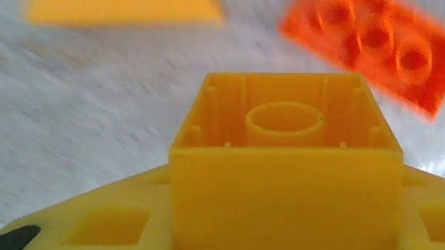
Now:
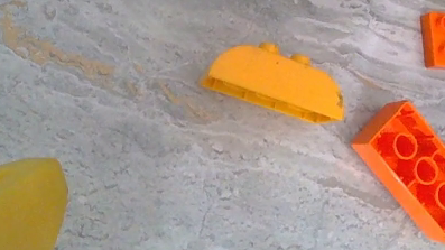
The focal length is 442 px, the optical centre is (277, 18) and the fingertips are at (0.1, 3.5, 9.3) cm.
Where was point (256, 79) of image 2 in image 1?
[91, 6]
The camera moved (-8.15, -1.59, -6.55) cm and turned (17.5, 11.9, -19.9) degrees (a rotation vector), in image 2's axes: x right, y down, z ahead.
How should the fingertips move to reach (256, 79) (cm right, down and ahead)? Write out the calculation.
Same point in image 1: (91, 6)
Lens distortion: small
With the camera's turn undone = (91, 6) rotated by (-17.5, -11.9, 19.9) degrees = (-39, 58)
Parallax in x = -39 − 256 = -295 px
Pixels from centre = -39 − 277 = -316 px
Depth = (focal length × move right − pixels from centre × move ahead) ÷ parallax = (442 × (-8.15) − (-316) × (-6.55)) ÷ (-295) = (-3602.3 − 2069.8) ÷ (-295) = -5672.1 ÷ (-295) = 19.2 cm
Right of the camera = (x − centre x) × depth ÷ focal length = (256 − 277) × 19.2 ÷ 442 = -0.9 cm
Down from the camera = (y − centre y) × depth ÷ focal length = (79 − 18) × 19.2 ÷ 442 = 2.6 cm
From the fingertips = (right, down, depth) − fingertips = (-0.9, 2.6, 19.2) − (0.1, 3.5, 9.3) = (-1.0, -0.9, 9.9) cm
Would closing now pinch that exact spot? no
